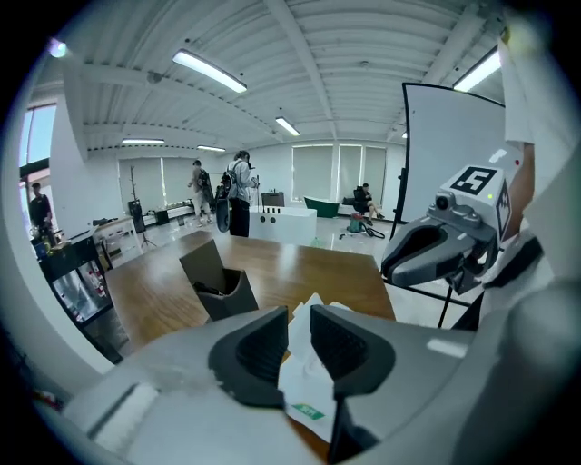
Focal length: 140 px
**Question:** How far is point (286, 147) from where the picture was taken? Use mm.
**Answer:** 4478 mm

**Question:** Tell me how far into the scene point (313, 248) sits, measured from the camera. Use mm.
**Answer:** 586 mm

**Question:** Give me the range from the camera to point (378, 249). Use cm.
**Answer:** 236.9 cm

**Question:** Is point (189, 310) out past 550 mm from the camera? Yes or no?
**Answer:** no

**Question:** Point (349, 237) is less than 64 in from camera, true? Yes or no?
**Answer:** no

